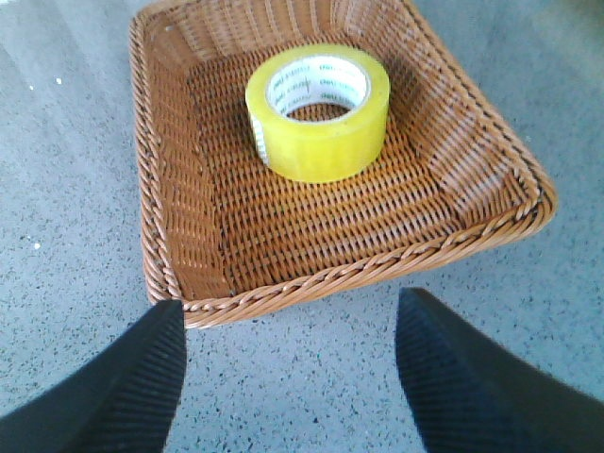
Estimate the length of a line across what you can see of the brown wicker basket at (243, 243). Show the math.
Physical size: about 24.9 cm
Edge pixels: (139, 166), (521, 142)
Size in pixels = sqrt((521 - 139)^2 + (166 - 142)^2) = 383 px
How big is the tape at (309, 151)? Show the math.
Physical size: about 10.1 cm
Edge pixels: (249, 113), (386, 113)
Size in pixels = 386 - 249 = 137 px
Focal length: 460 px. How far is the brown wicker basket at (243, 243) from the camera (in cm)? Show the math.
Distance = focal length * physical size / size in pixels = 460 * 24.9 / 383 = 29.9 cm
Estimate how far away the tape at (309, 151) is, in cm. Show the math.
Distance = focal length * physical size / size in pixels = 460 * 10.1 / 137 = 33.9 cm
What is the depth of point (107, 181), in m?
0.396
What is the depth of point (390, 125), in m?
0.392
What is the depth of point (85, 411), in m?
0.070
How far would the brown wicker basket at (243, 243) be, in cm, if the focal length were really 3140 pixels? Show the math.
Distance = focal length * physical size / size in pixels = 3140 * 24.9 / 383 = 204.1 cm
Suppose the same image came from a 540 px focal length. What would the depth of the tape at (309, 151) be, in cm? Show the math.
Distance = focal length * physical size / size in pixels = 540 * 10.1 / 137 = 39.8 cm
